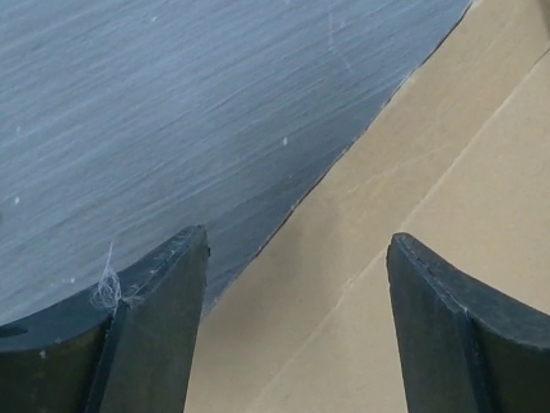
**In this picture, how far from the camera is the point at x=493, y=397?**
67 millimeters.

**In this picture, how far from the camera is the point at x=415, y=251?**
121 millimeters.

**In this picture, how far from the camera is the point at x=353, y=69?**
398 millimeters.

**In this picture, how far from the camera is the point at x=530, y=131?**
229 millimeters.

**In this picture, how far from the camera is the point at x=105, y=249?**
371 millimeters.

